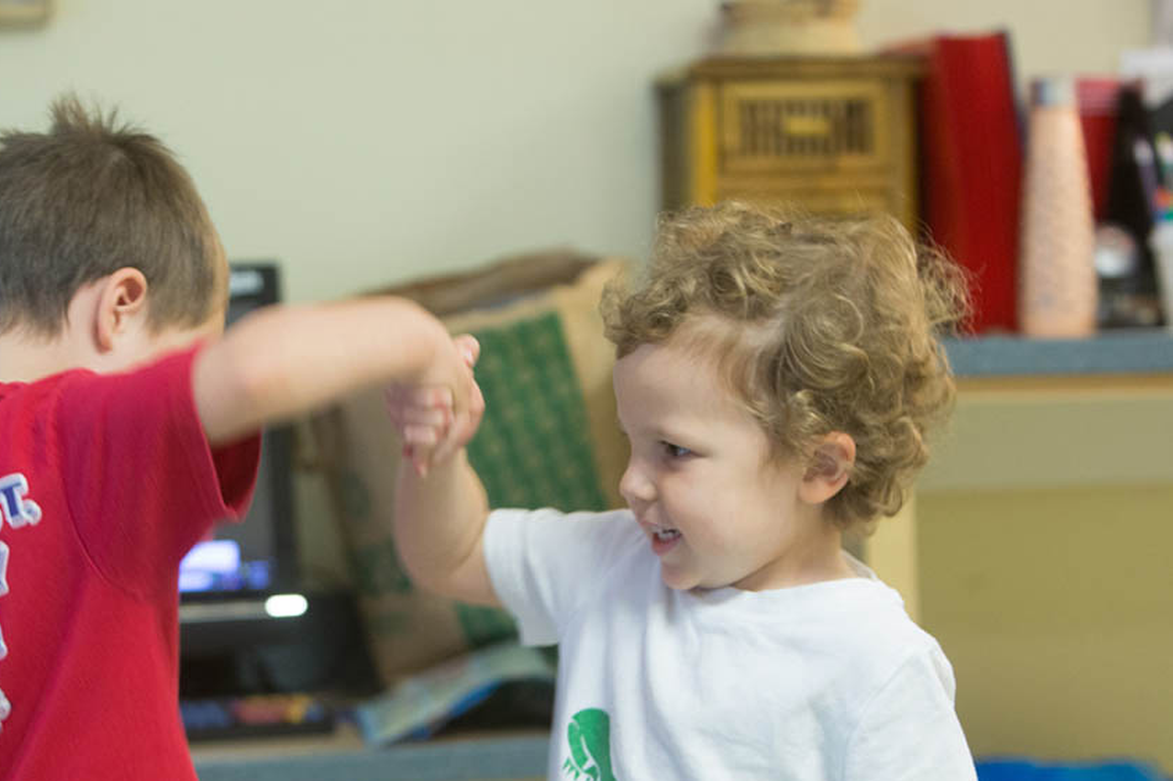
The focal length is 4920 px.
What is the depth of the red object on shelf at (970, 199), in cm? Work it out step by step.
Endpoints: (966, 34), (979, 333)
Physical size ≈ 26.5 cm
Size in the image = √((979 - 966)² + (333 - 34)²) = 299 px
Distance = focal length × physical size / size in the image = 4920 × 26.5 / 299 = 436.1 cm
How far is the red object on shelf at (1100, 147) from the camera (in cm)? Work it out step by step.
Endpoints: (1098, 76), (1098, 219)
Physical size ≈ 12.7 cm
Size in the image = 219 - 76 = 143 px
Distance = focal length × physical size / size in the image = 4920 × 12.7 / 143 = 437.0 cm
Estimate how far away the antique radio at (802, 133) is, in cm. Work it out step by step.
Endpoints: (658, 143), (917, 143)
Physical size ≈ 23.0 cm
Size in the image = 917 - 658 = 259 px
Distance = focal length × physical size / size in the image = 4920 × 23.0 / 259 = 436.9 cm
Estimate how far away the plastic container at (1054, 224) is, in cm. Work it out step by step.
Endpoints: (1059, 77), (1059, 338)
Physical size ≈ 22.9 cm
Size in the image = 338 - 77 = 261 px
Distance = focal length × physical size / size in the image = 4920 × 22.9 / 261 = 431.7 cm
